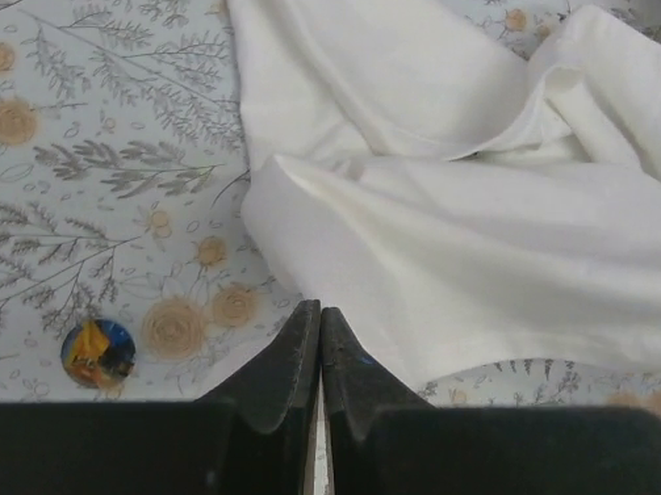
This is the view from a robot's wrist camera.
(1) Work out how far the spot at <167, 159> is from the camera's viewpoint. Report lengths in mm. Number only.
Solution: 332
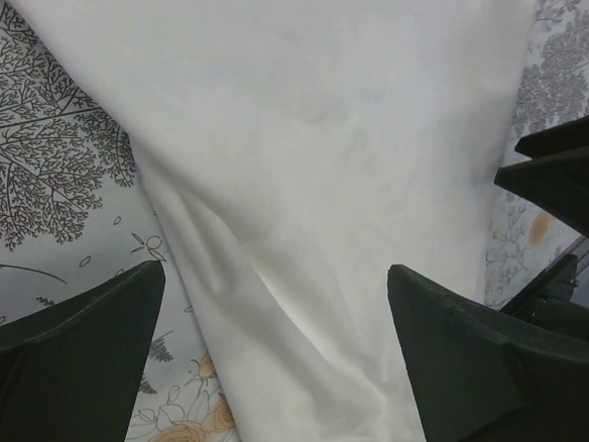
(2) Work out how far the spot at <366, 363> is from the camera's viewpoint. Report lengths in mm. Number only.
Solution: 299
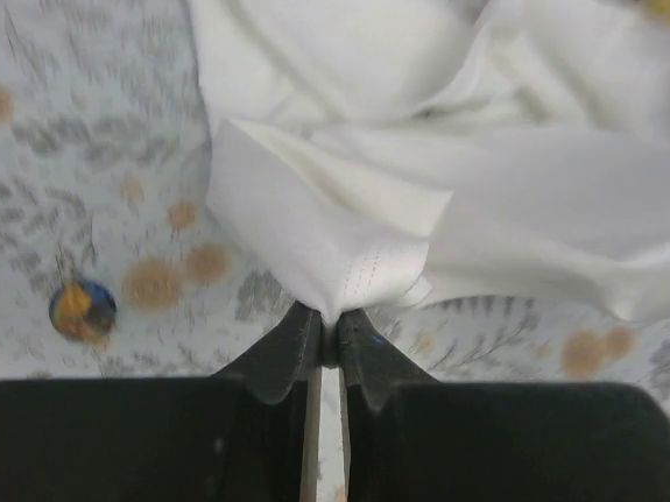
(3) Work out how far the spot at <325, 78> is from the camera's viewpoint. Report lengths in mm. Number only.
Solution: 309
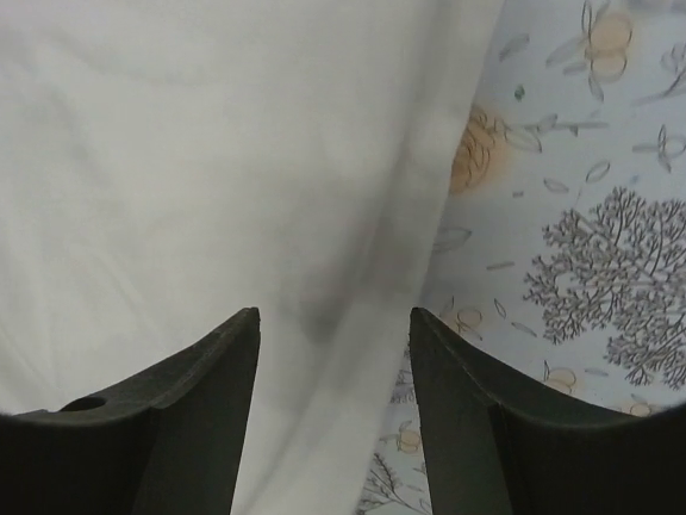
(4) Work out how far the spot at <141, 502> is from the camera's viewpoint. Report lengths in mm. Number only.
Solution: 64
